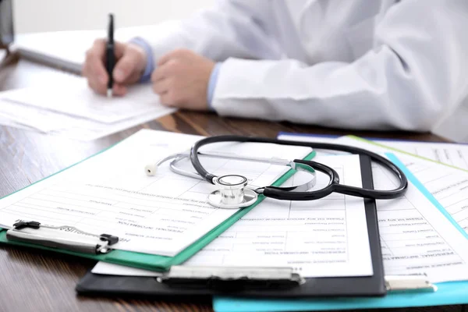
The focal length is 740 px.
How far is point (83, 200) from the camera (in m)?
0.665
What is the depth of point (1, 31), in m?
1.365
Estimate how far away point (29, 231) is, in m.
0.612
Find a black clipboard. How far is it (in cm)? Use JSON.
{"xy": [298, 291], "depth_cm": 54.7}
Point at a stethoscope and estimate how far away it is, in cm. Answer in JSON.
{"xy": [302, 192], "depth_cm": 65.2}
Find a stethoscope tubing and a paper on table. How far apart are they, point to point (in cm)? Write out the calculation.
Stethoscope tubing: pixel (315, 165), depth ≈ 71.1 cm
Paper on table: pixel (294, 232), depth ≈ 61.8 cm
Difference across the image ≈ 6.1 cm
Depth difference = 71.1 - 61.8 = 9.3 cm
Total distance = √(difference across the image² + depth difference²) = √(6.1² + 9.3²) = 11.1 cm
